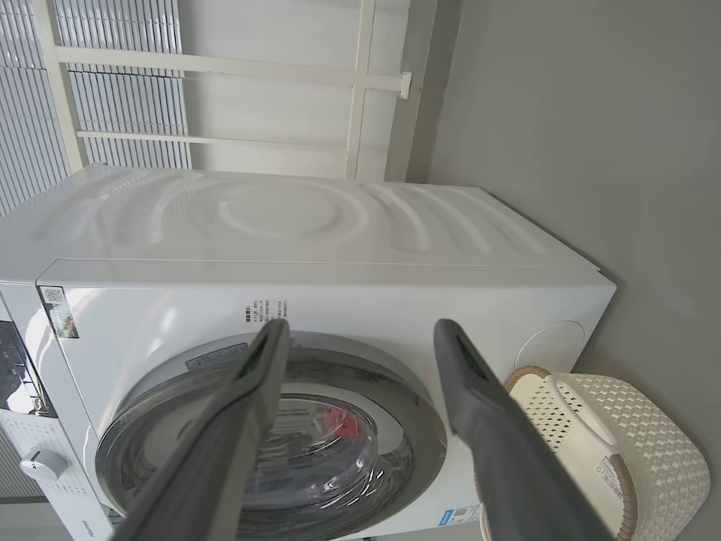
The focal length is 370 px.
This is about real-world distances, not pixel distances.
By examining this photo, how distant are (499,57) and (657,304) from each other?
2.154ft

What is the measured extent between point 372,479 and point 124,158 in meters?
1.326

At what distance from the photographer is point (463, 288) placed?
17.99 inches

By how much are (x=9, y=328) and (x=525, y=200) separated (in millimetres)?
831

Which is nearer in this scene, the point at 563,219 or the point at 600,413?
the point at 600,413

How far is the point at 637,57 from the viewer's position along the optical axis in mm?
517

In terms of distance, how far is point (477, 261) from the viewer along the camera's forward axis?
1.715ft

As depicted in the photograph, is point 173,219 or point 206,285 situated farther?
point 173,219

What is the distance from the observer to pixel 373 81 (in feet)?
4.002

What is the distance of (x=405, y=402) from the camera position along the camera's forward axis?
1.576ft

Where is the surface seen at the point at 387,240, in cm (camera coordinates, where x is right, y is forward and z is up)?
(4.1, 55.9, 4.4)

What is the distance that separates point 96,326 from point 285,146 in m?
1.069

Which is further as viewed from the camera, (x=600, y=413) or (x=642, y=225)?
(x=642, y=225)

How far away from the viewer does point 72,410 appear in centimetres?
44.2

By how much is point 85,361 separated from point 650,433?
65.5cm

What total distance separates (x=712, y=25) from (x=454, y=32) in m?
0.767

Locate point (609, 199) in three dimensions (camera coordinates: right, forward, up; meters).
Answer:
(0.368, 0.558, 0.104)

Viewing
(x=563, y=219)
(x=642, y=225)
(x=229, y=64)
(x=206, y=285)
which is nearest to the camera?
(x=206, y=285)

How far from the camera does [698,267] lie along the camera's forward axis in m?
0.428

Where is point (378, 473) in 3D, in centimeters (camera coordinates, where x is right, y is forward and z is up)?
(3.2, 61.5, -35.5)

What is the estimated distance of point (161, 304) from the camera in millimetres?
398

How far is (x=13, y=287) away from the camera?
35.8 centimetres

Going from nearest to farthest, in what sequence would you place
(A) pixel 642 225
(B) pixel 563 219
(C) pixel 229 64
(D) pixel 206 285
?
(D) pixel 206 285
(A) pixel 642 225
(B) pixel 563 219
(C) pixel 229 64
